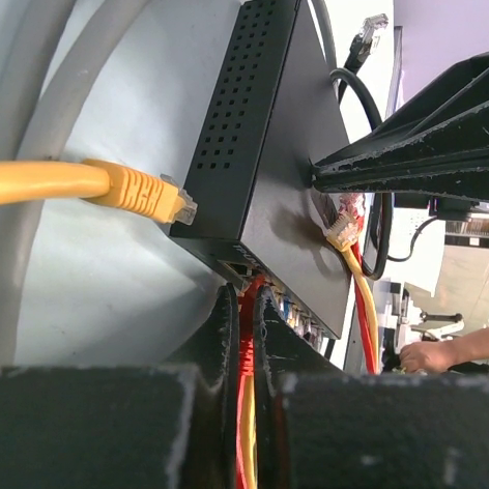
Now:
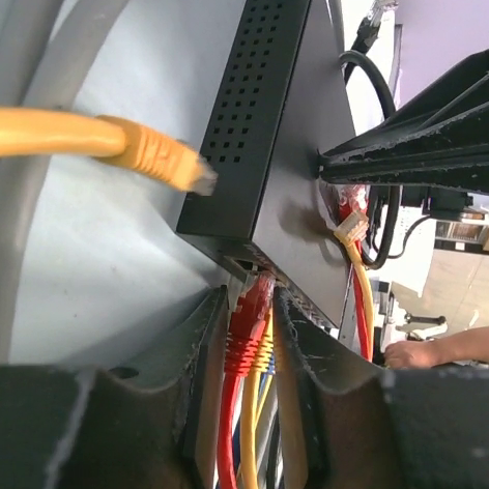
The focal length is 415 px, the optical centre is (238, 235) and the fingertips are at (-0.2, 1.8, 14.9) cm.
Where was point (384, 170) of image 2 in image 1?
[373, 178]
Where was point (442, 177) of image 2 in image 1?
[428, 184]
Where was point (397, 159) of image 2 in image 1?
[384, 167]
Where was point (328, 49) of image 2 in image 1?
[315, 72]
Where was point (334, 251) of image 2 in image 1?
[329, 257]
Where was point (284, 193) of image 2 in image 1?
[275, 201]
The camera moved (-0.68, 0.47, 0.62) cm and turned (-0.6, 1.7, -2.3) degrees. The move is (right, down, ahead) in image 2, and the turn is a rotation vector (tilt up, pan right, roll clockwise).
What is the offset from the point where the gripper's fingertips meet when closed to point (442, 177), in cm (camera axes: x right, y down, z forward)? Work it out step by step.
In image 1: (428, 184)
Lens distortion: small
Without the rotation = (428, 184) rotated by (0.6, -1.7, 2.3) degrees = (415, 188)
Shift in x = 415 - 442 = -27 px
Pixels from centre = 415 - 238 = 177 px
Depth = (focal length * move right - pixels from centre * move ahead) / shift = (415 * (-0.68) - 177 * 0.62) / (-27) = (-282.2 - 109.74) / (-27) = -391.94 / (-27) = 14.5 cm
Right of the camera ≈ 7.3 cm
Down from the camera ≈ -2.0 cm
Offset = (right, down, depth) - fingertips = (7.3, -2.0, 14.5) - (-0.2, 1.8, 14.9) = (7.5, -3.8, -0.4) cm
Between the fingers? no
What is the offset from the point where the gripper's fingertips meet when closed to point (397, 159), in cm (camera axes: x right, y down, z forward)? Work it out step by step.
In image 1: (384, 167)
Lens distortion: small
Without the rotation = (384, 167) rotated by (0.6, -1.7, 2.3) degrees = (373, 169)
Shift in x = 373 - 397 = -24 px
Pixels from centre = 373 - 238 = 135 px
Depth = (focal length * move right - pixels from centre * move ahead) / shift = (415 * (-0.68) - 135 * 0.62) / (-24) = (-282.2 - 83.7) / (-24) = -365.9 / (-24) = 15.2 cm
Right of the camera = (x - centre x) * depth / focal length = (397 - 238) * 15.2 / 415 = 5.8 cm
Down from the camera = (y - centre y) * depth / focal length = (159 - 235) * 15.2 / 415 = -2.8 cm
Offset = (right, down, depth) - fingertips = (5.8, -2.8, 15.2) - (-0.2, 1.8, 14.9) = (6.0, -4.6, 0.3) cm
Between the fingers? no
